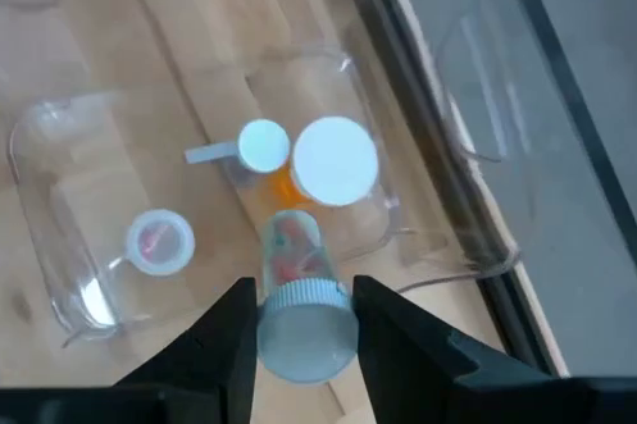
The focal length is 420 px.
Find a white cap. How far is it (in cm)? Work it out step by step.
Pixel: (333, 151)
Edge pixels: (335, 117), (335, 205)
Span in pixels = 205 - 117 = 88 px
Physical span ~ 4.4 cm
Depth = focal length * physical span / span in pixels = 420 * 4.4 / 88 = 21.0 cm
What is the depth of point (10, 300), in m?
0.239
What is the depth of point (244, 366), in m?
0.078
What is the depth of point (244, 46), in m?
0.273
